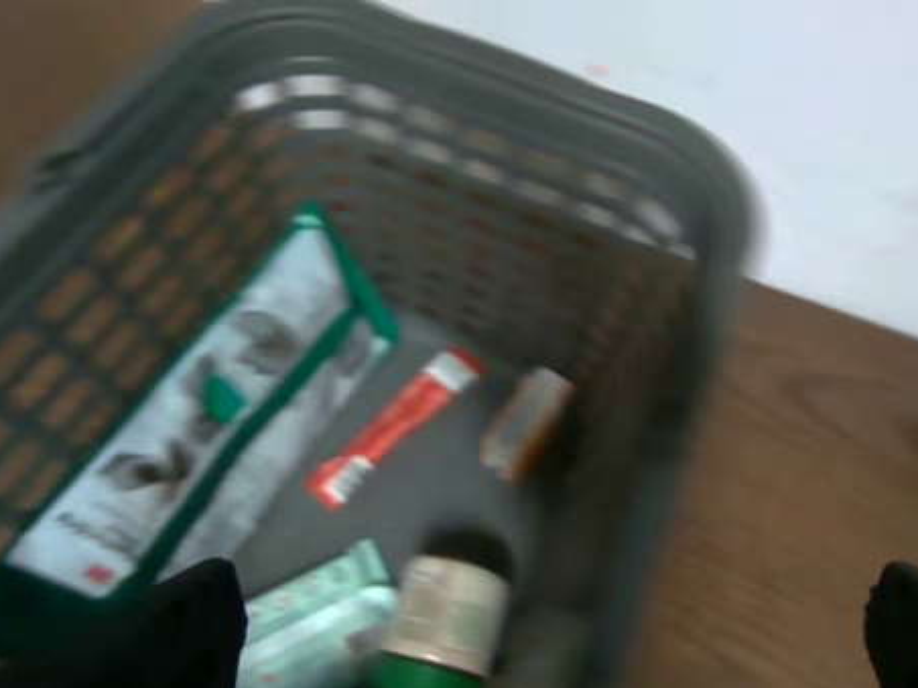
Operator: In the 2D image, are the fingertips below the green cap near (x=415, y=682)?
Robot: No
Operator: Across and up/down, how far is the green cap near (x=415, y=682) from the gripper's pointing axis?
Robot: 7.5 cm to the left and 24.8 cm down
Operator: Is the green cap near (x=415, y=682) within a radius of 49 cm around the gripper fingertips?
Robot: Yes
